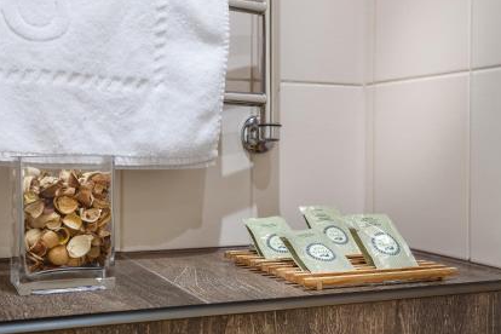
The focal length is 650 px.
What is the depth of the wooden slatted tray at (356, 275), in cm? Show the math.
Edges: (227, 258), (457, 271)
True span ~ 27.2 cm
Span in the image = sqrt((457 - 227)**2 + (271 - 258)**2) = 230 px
Distance from the camera = focal length * true span / span in the image = 650 * 27.2 / 230 = 76.9 cm
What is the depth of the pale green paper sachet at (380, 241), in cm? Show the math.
Edges: (344, 216), (417, 266)
True span ~ 11.1 cm
Span in the image = sqrt((417 - 344)**2 + (266 - 216)**2) = 88 px
Distance from the camera = focal length * true span / span in the image = 650 * 11.1 / 88 = 82.0 cm
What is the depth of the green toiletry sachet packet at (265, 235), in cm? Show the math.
Edges: (246, 229), (291, 229)
True span ~ 6.2 cm
Span in the image = 291 - 246 = 45 px
Distance from the camera = focal length * true span / span in the image = 650 * 6.2 / 45 = 89.6 cm
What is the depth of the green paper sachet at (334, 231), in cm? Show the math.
Edges: (298, 207), (362, 254)
True span ~ 10.8 cm
Span in the image = sqrt((362 - 298)**2 + (254 - 207)**2) = 79 px
Distance from the camera = focal length * true span / span in the image = 650 * 10.8 / 79 = 88.9 cm
